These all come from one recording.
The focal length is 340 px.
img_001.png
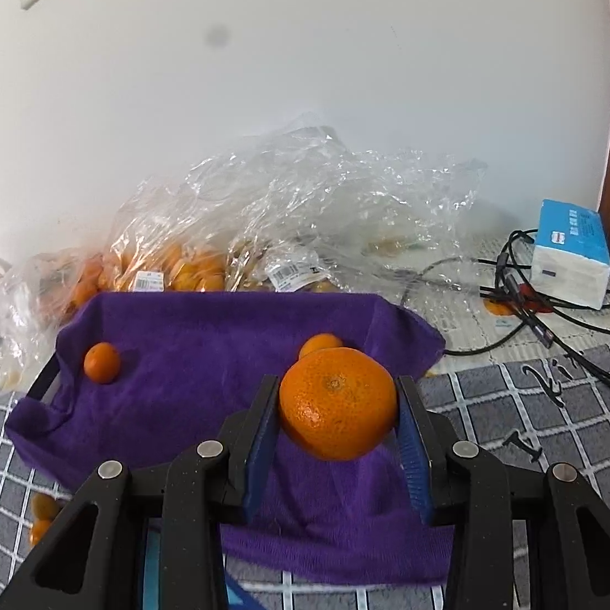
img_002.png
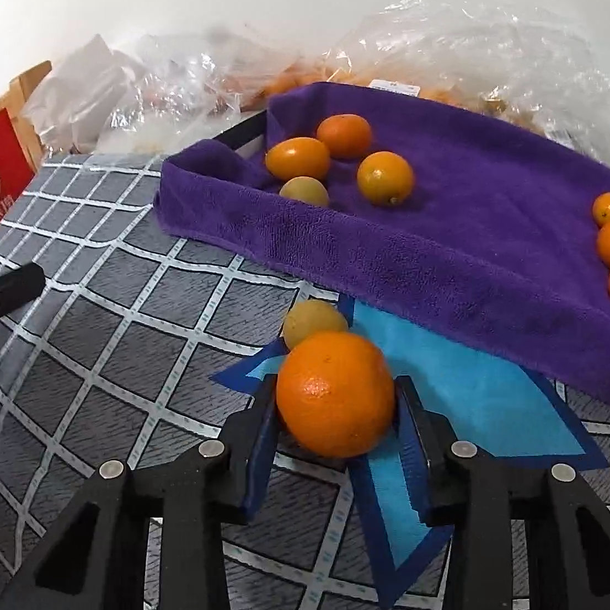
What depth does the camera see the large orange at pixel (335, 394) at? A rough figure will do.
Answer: 92mm
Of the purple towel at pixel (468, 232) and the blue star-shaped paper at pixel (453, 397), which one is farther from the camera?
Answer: The purple towel
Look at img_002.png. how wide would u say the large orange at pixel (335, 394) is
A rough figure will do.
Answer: 37mm
